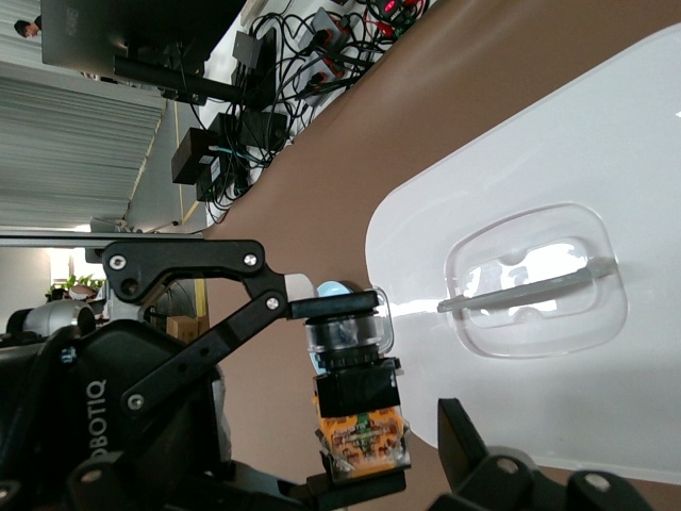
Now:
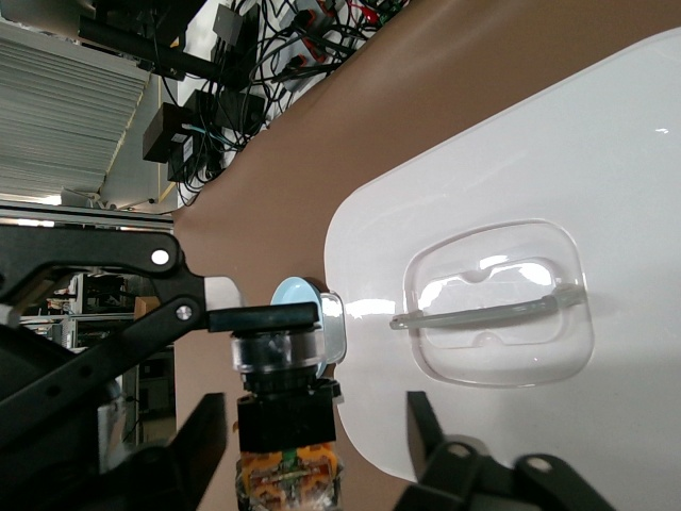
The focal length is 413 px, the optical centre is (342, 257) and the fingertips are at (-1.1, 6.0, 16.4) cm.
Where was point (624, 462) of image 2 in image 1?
[664, 411]
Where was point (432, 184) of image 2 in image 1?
[464, 180]
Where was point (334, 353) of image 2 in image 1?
[383, 342]
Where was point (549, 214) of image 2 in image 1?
[576, 197]
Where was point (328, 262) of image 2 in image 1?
[369, 260]
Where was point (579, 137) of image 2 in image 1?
[598, 126]
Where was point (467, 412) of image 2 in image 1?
[512, 383]
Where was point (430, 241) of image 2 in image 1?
[466, 231]
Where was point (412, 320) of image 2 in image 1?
[456, 303]
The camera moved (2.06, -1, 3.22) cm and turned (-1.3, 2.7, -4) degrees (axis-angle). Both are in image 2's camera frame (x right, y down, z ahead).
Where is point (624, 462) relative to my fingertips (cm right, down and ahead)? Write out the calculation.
Same point in image 1: (664, 411)
Lens distortion: small
Without the rotation = (664, 411) rotated by (1.3, -2.7, 4) degrees = (621, 416)
Shift in y = 416 - 462 = -46 px
Pixels from centre = 416 - 257 = 159 px
Depth = (focal length · move down - pixels from centre · move ahead) / shift = (413 · (-1) - 159 · 3.22) / (-46) = (-413 - 511.98) / (-46) = -924.98 / (-46) = 20.1 cm
Right of the camera = (x - centre x) · depth / focal length = (624 - 342) · 20.1 / 413 = 13.7 cm
Down from the camera = (y - centre y) · depth / focal length = (462 - 257) · 20.1 / 413 = 10.0 cm
From the fingertips = (right, down, depth) - fingertips = (13.7, 10.0, 20.1) - (-1.1, 6.0, 16.4) = (14.8, 4.0, 3.7) cm
Between the fingers? no
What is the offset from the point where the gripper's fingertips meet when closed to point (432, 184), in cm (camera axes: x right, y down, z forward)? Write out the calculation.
Same point in image 1: (464, 180)
Lens distortion: small
Without the rotation = (464, 180) rotated by (1.3, -2.7, 4) degrees = (449, 179)
Shift in x = 449 - 432 = 17 px
Pixels from centre = 449 - 342 = 107 px
Depth = (focal length · move right - pixels from centre · move ahead) / shift = (413 · 2.06 - 107 · 3.22) / 17 = (850.78 - 344.54) / 17 = 506.24 / 17 = 29.8 cm
Right of the camera = (x - centre x) · depth / focal length = (432 - 342) · 29.8 / 413 = 6.5 cm
Down from the camera = (y - centre y) · depth / focal length = (184 - 257) · 29.8 / 413 = -5.3 cm
From the fingertips = (right, down, depth) - fingertips = (6.5, -5.3, 29.8) - (-1.1, 6.0, 16.4) = (7.6, -11.3, 13.4) cm
Between the fingers? no
